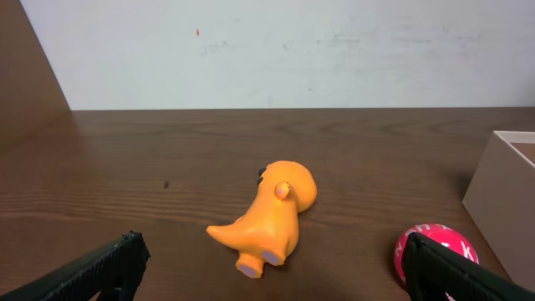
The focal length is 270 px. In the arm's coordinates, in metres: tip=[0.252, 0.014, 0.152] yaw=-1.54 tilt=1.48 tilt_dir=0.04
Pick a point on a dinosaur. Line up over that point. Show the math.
Dinosaur: pixel (267, 212)
Where the gripper would land: below the image
Offset right in the image ≈ -0.004 m
Offset up in the image ≈ 0.122 m
Image right, in the arm's axes = (cos(yaw), sin(yaw)) = (cos(-1.54), sin(-1.54)) = (0.031, -1.000)
Image up, in the arm's axes = (-sin(yaw), cos(yaw)) = (1.000, 0.031)
Move = offset right × image right + offset up × image up = -0.004 × (0.031, -1.000) + 0.122 × (1.000, 0.031) = (0.122, 0.008) m
New position = tip + move = (0.252, 0.014) + (0.122, 0.008) = (0.374, 0.022) m
Length of the move = √(0.122² + 0.008²) = 0.122 m
Lined up before moving (within 0.02 m)? 0.122 ≥ 0.02, so no
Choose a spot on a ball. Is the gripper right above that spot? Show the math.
Ball: pixel (452, 237)
Where the gripper would land: below the image
Offset right in the image ≈ 0.153 m
Offset up in the image ≈ 0.094 m
Image right, in the arm's axes = (cos(yaw), sin(yaw)) = (cos(-1.54), sin(-1.54)) = (0.031, -1.000)
Image up, in the arm's axes = (-sin(yaw), cos(yaw)) = (1.000, 0.031)
Move = offset right × image right + offset up × image up = 0.153 × (0.031, -1.000) + 0.094 × (1.000, 0.031) = (0.099, -0.150) m
New position = tip + move = (0.252, 0.014) + (0.099, -0.150) = (0.351, -0.136) m
Length of the move = √(0.099² + (-0.150)²) = 0.180 m
Lined up (within 0.02 m)? 0.180 ≥ 0.02, so no
